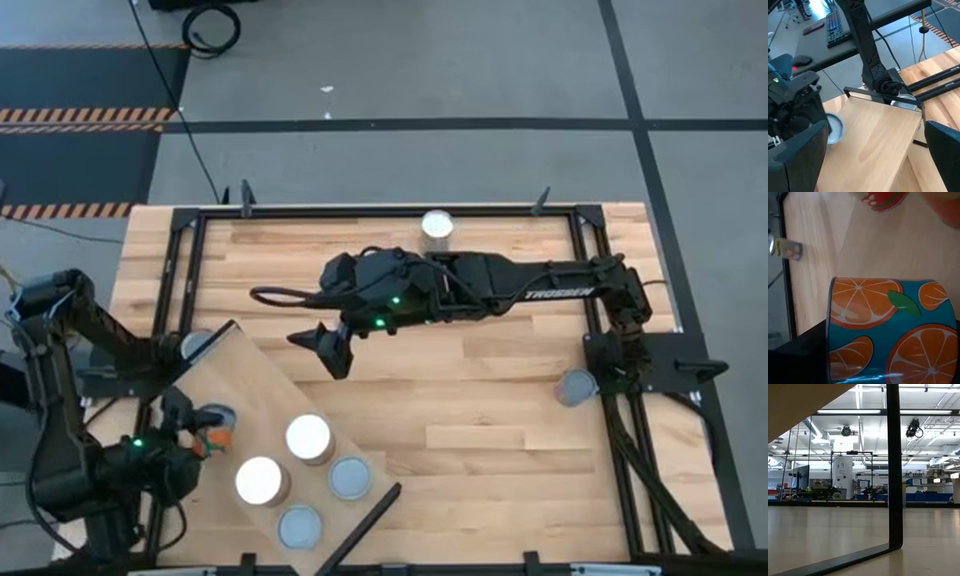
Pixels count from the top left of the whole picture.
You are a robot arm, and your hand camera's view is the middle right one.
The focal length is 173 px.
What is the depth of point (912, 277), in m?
0.170
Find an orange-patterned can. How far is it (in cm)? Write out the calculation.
Location: (893, 331)
Edges: (826, 330), (956, 330)
Apparent size = 956 - 826 = 130 px
Physical size ≈ 5.7 cm
Distance = focal length * physical size / apparent size = 173 * 5.7 / 130 = 7.6 cm
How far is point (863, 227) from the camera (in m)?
0.218
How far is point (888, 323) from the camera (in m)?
0.074
